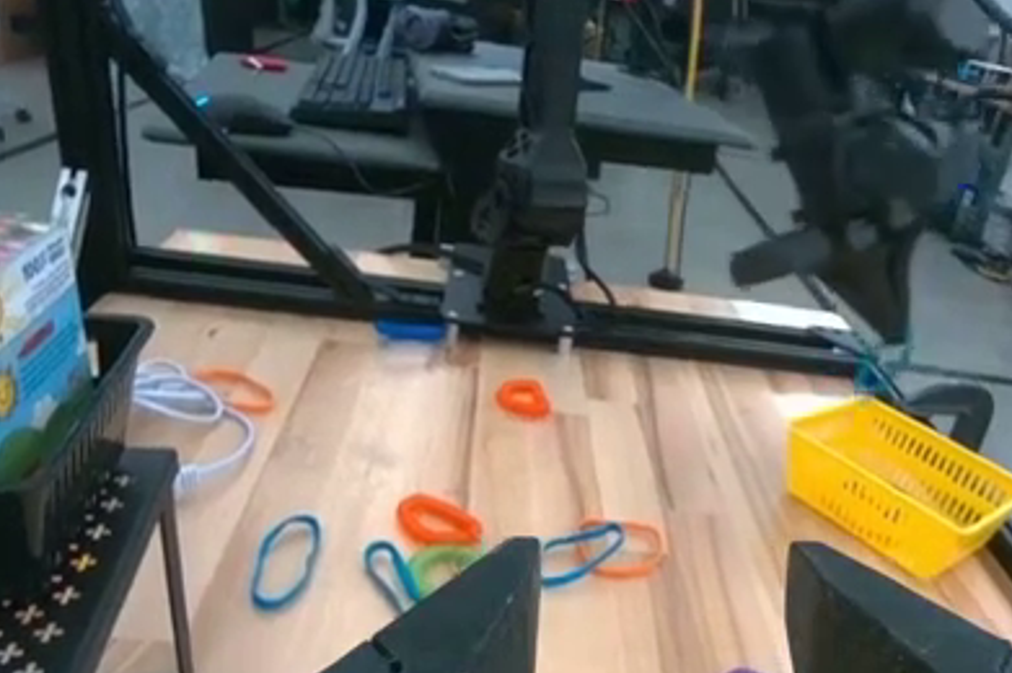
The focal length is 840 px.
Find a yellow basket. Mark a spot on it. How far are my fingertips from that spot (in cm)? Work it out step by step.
Where the fingertips would meet: at (679, 569), depth ≈ 10.9 cm
Yellow basket: at (873, 498), depth ≈ 57.9 cm
Forward = object depth - fingertip depth = 57.9 - 10.9 = 47.0 cm
Right of the fingertips ≈ 18.0 cm
Down from the fingertips ≈ 3.1 cm
Straight-line distance = sqrt(forward^2 + right^2 + down^2) = sqrt(47.0^2 + 18.0^2 + 3.1^2) = 50.4 cm
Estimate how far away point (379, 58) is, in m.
1.388
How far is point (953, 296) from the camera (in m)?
3.934
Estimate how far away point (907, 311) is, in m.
0.538
